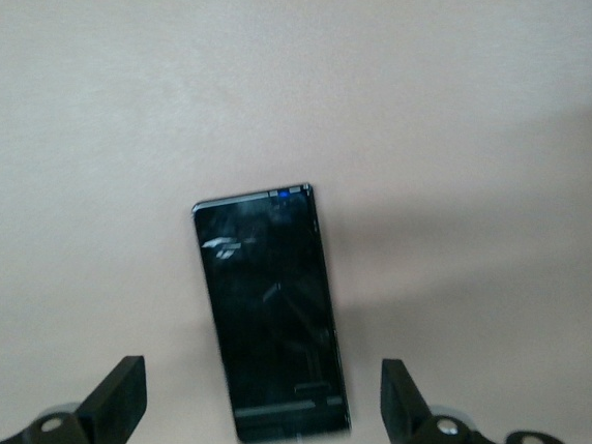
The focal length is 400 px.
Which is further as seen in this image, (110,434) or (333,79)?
(333,79)

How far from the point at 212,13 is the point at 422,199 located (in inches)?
6.43

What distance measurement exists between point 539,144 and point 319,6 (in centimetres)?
15.5

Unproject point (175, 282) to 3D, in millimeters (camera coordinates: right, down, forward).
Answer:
(-74, 37, 245)

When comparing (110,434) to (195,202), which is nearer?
(110,434)

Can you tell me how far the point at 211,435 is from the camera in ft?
0.85

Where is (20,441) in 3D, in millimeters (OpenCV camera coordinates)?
(-73, 58, 105)

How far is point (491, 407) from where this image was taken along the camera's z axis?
0.26m

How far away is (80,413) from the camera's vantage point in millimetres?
113

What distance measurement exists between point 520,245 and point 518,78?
0.10 m

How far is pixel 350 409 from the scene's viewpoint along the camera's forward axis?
0.849ft

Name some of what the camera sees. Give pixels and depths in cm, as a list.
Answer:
- slim black phone (273,311): 23.9 cm

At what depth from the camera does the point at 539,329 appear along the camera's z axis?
256 mm

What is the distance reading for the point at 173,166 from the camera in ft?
0.78

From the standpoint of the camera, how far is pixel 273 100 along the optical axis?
0.767 ft

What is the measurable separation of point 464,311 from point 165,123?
21.6 cm

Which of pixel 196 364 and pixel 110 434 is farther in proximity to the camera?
pixel 196 364

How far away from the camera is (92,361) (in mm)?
250
